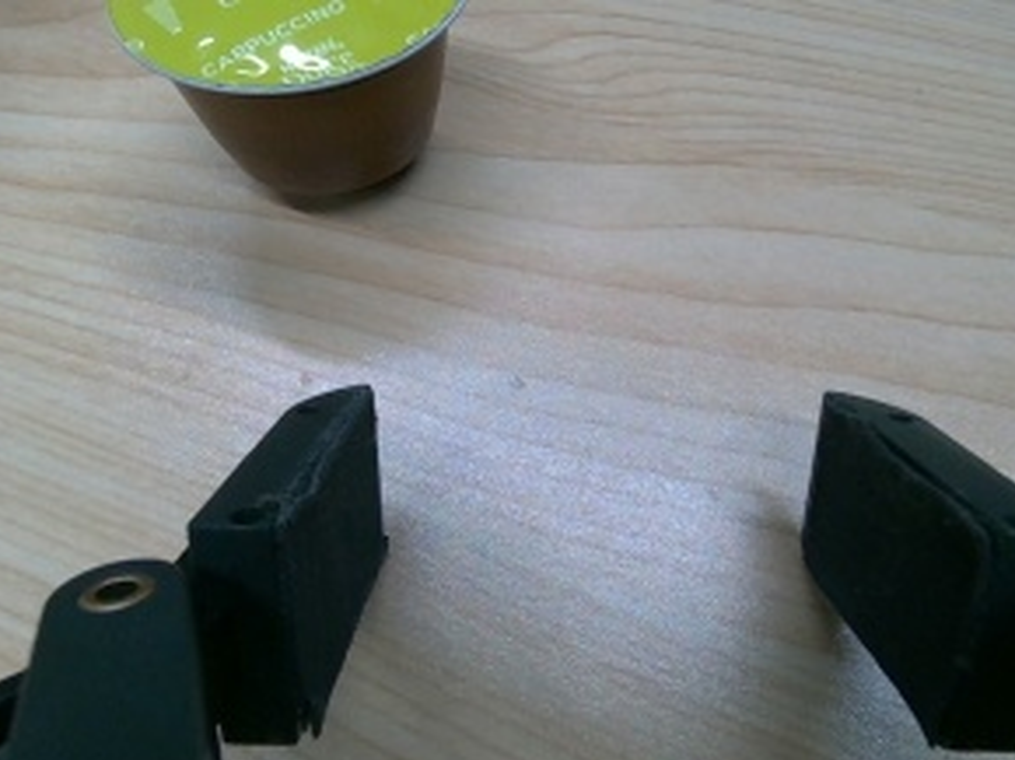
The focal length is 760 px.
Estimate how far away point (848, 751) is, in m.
0.095
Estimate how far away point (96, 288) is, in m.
0.129
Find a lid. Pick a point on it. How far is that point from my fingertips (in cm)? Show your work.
Where the fingertips would meet: at (594, 464), depth ≈ 11.2 cm
Lid: at (229, 43), depth ≈ 10.5 cm
Forward = object depth - fingertip depth = 10.5 - 11.2 = -0.7 cm
Right of the fingertips ≈ -5.1 cm
Down from the fingertips ≈ -5.9 cm
Straight-line distance = sqrt(forward^2 + right^2 + down^2) = sqrt((-0.7)^2 + (-5.1)^2 + (-5.9)^2) = 7.8 cm
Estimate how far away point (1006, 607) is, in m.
0.062
